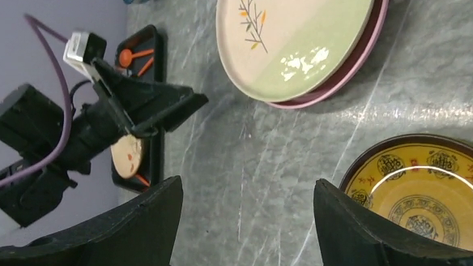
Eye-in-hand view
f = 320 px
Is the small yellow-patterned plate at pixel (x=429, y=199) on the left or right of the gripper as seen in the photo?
Right.
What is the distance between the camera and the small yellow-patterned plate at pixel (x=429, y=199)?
24.5 centimeters.
